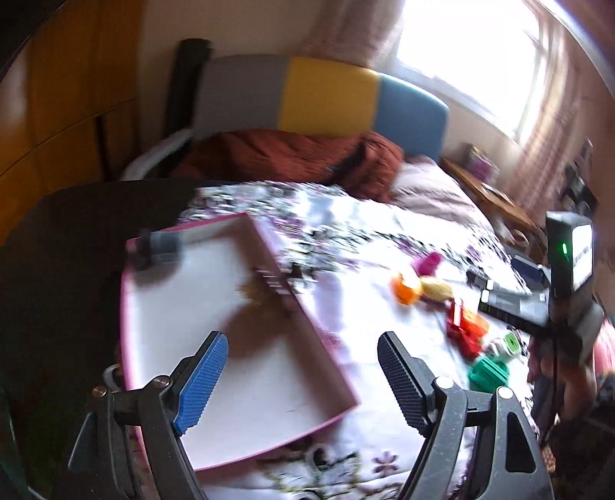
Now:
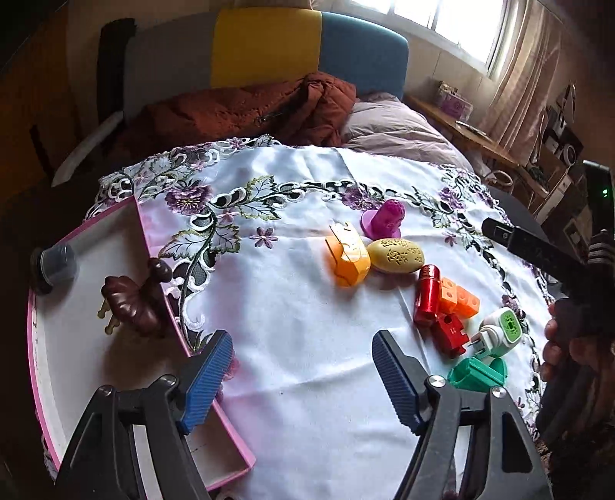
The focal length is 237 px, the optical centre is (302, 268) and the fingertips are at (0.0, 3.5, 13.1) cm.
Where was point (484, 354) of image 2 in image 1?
[493, 359]
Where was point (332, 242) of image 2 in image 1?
[395, 275]
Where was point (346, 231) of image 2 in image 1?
[404, 269]
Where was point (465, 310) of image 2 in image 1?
[480, 330]
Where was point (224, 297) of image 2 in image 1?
[324, 300]
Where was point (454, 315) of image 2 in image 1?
[472, 332]
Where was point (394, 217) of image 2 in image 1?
[435, 263]
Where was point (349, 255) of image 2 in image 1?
[407, 285]
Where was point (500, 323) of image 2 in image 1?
[504, 339]
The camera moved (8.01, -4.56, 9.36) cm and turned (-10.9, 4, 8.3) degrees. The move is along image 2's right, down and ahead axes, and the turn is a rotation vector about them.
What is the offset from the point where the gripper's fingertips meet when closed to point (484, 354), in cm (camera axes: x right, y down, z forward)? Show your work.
Same point in image 1: (493, 359)
Lens distortion: large, but it has little effect on this depth
With the camera's turn undone = (493, 359) rotated by (10.9, -4, -8.3) degrees = (467, 283)
Disparity in y = 283 − 354 = -71 px
Pixels from centre = 283 − 268 = 15 px
Depth = (focal length × move down − pixels from centre × move ahead) ÷ disparity = (237 × (-4.56) − 15 × 9.36) ÷ (-71) = (-1080.72 − 140.4) ÷ (-71) = -1221.12 ÷ (-71) = 17.2 cm
Right of the camera ≈ 18.1 cm
Down from the camera ≈ 8.5 cm
Offset = (right, down, depth) − fingertips = (18.1, 8.5, 17.2) − (0.0, 3.5, 13.1) = (18.1, 5.0, 4.1) cm
Would the fingertips close on that exact spot? no
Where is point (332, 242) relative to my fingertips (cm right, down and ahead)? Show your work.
Same point in image 1: (395, 275)
Lens distortion: too large to triangulate
Depth ≈ 25.6 cm
Right of the camera = (x − centre x) × depth ÷ focal length = (332 − 302) × 25.6 ÷ 237 = 3.2 cm
Down from the camera = (y − centre y) × depth ÷ focal length = (242 − 268) × 25.6 ÷ 237 = -2.8 cm
Offset = (right, down, depth) − fingertips = (3.2, -2.8, 25.6) − (0.0, 3.5, 13.1) = (3.2, -6.3, 12.5) cm
Would the fingertips close on that exact spot? no
